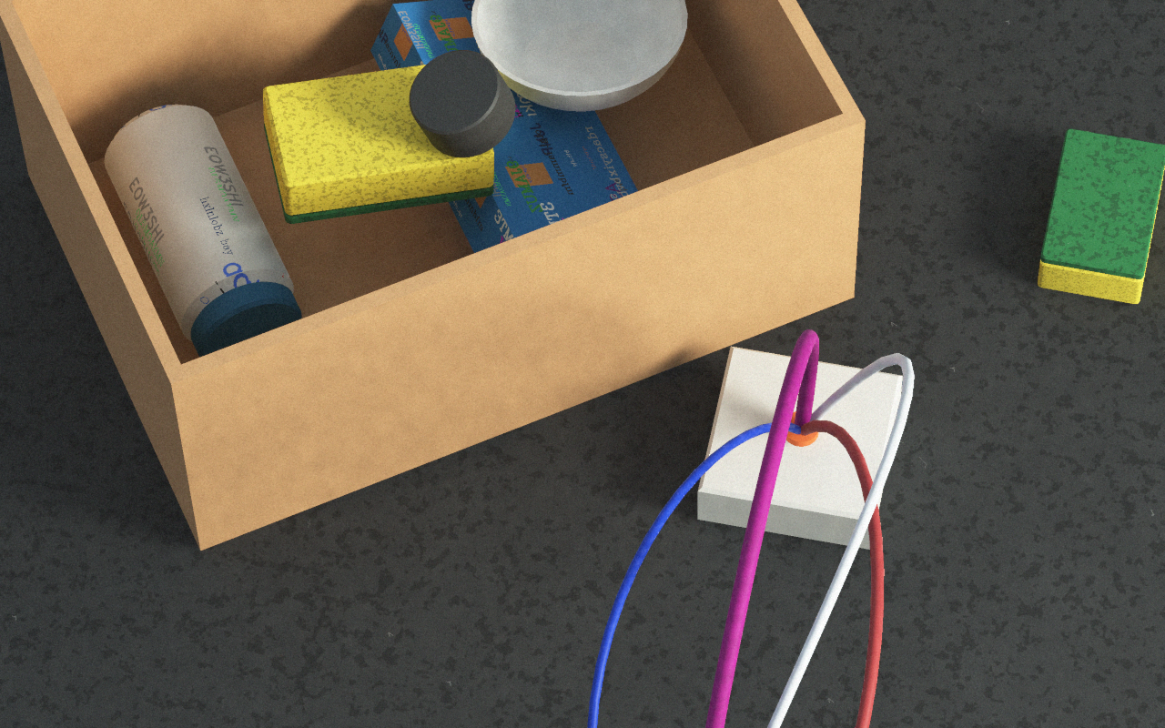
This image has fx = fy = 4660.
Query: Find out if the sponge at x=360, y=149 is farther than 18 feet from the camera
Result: No.
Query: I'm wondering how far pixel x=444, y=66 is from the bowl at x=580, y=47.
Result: 0.5 feet.
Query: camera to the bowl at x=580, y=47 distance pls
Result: 8.4 feet.
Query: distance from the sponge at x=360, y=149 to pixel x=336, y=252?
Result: 0.4 feet.
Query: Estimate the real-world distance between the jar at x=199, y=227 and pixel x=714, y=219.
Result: 0.9 feet.
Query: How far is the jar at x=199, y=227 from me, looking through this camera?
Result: 8.1 feet.
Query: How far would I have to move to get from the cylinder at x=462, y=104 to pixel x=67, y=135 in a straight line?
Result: 0.7 feet.
